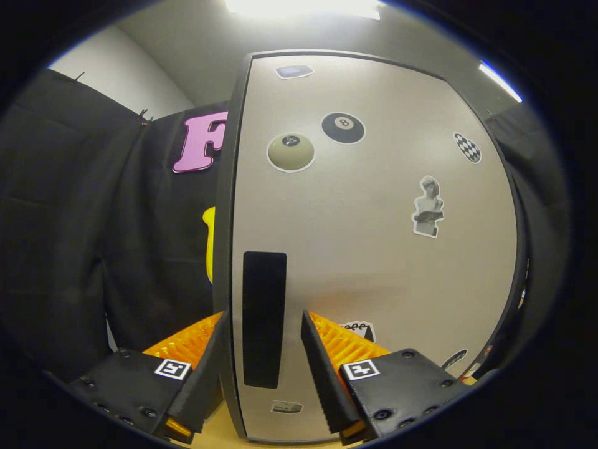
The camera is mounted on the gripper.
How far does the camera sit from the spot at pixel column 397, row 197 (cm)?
17.8 cm from the camera.
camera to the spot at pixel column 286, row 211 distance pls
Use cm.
Roughly 17.7 cm.
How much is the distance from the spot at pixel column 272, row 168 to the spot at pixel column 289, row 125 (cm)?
I get 6.2 cm.
